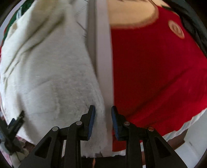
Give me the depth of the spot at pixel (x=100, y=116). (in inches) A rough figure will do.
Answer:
Somewhere near 4 in.
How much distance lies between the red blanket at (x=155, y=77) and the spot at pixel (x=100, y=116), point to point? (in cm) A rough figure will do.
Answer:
Looks like 11 cm.
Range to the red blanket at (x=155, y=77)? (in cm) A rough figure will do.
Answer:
The depth is 11 cm.
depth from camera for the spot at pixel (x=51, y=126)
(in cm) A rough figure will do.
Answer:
Approximately 12 cm.
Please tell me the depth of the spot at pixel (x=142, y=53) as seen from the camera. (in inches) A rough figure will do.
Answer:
The depth is 4 in.
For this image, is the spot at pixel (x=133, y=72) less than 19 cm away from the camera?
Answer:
yes
